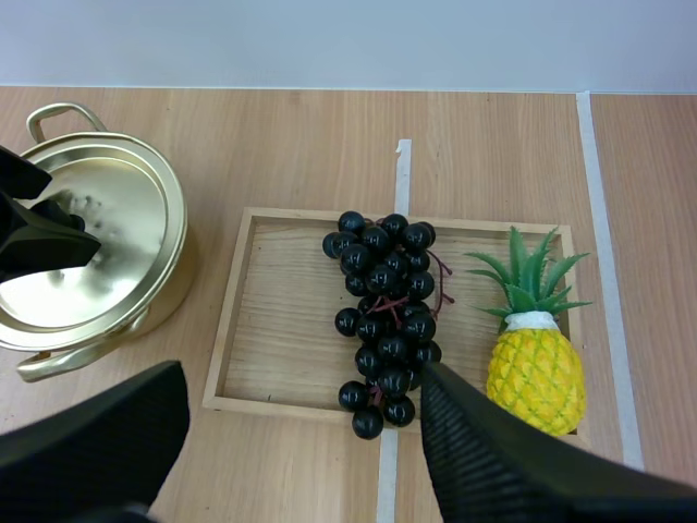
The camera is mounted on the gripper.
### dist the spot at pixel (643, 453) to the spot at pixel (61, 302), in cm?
40.6

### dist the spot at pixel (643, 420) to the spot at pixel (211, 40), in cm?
46.3

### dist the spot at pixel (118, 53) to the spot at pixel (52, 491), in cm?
45.1

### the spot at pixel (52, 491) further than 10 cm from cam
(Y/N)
N

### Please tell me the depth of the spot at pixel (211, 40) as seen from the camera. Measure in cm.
38.0

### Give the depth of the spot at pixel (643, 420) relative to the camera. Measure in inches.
11.5

